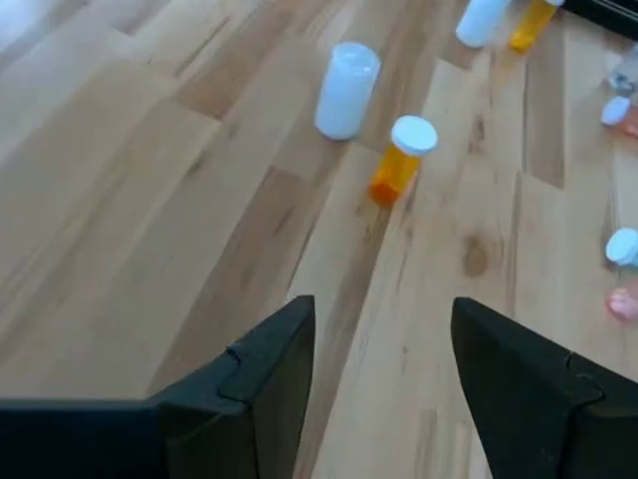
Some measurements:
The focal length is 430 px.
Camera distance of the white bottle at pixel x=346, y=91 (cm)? 28.0 cm.
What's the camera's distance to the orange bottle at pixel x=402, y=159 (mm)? 256 mm.
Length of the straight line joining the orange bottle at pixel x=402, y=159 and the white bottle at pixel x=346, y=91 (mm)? 63 mm.
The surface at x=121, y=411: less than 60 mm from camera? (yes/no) Yes.
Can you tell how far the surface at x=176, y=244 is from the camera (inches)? 9.9 in.
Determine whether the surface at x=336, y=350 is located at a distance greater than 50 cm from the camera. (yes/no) No.
